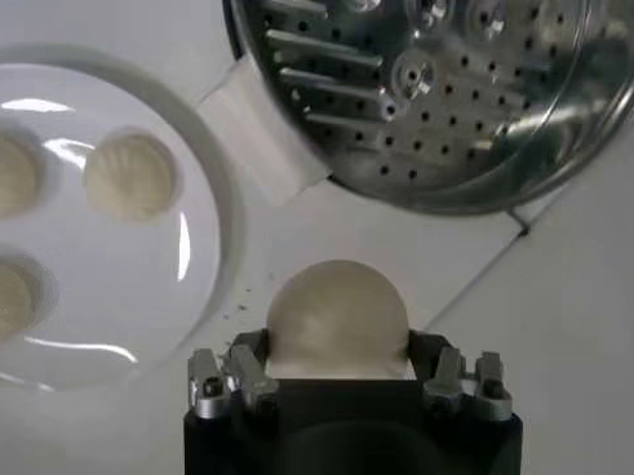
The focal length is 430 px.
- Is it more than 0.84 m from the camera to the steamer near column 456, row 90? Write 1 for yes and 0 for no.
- 0
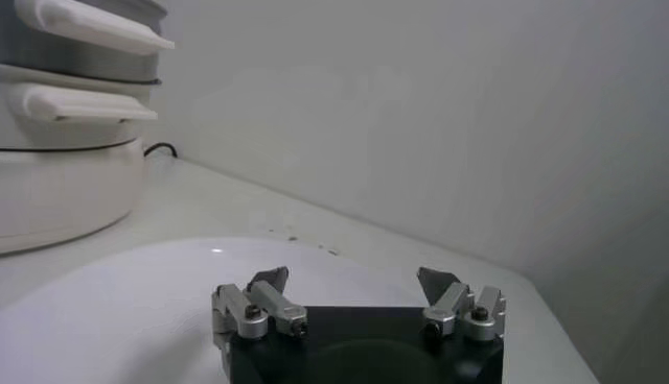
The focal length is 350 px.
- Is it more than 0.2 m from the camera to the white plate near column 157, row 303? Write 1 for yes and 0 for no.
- 1
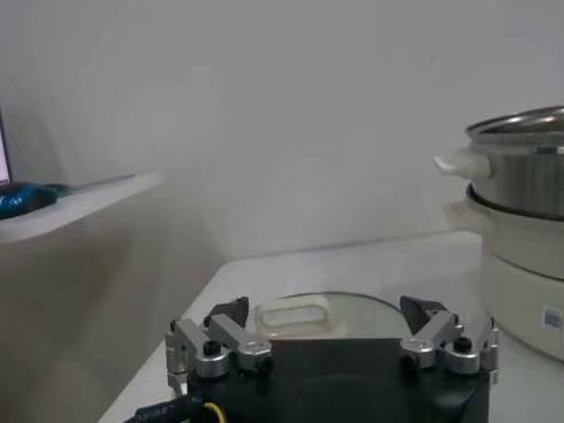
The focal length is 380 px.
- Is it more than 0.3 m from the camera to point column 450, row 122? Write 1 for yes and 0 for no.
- 1
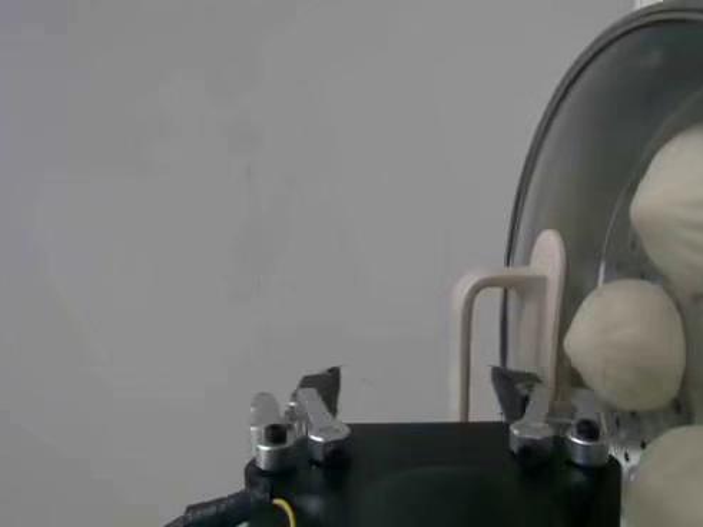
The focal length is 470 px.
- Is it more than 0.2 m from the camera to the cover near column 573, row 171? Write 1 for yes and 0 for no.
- 1
